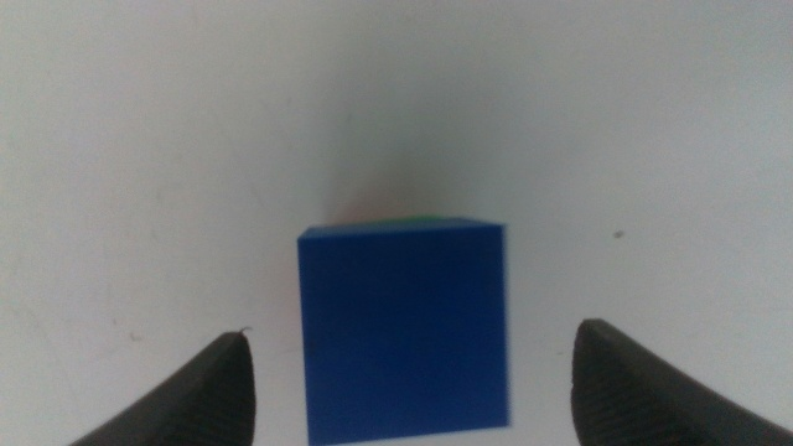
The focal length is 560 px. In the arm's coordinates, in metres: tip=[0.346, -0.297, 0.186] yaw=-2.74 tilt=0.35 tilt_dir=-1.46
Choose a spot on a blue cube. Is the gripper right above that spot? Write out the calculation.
Blue cube: at (403, 276)
Where the gripper would land: (404, 327)
Gap right in the picture ≈ 0.000 m
Gap up in the picture ≈ 0.014 m
Picture right, in the arm's axes = (cos(yaw), sin(yaw)) = (cos(-2.74), sin(-2.74)) = (-0.920, -0.391)
Picture up, in the arm's axes = (-sin(yaw), cos(yaw)) = (0.391, -0.920)
Move = gap right · picture right + gap up · picture up = 0.000 · (-0.920, -0.391) + 0.014 · (0.391, -0.920) = (0.005, -0.013) m
New position = tip + move = (0.346, -0.297) + (0.005, -0.013) = (0.351, -0.310) m
Length of the move = √(0.005² + (-0.013)²) = 0.014 m
Lined up (within 0.02 m)? 0.014 < 0.02, so yes
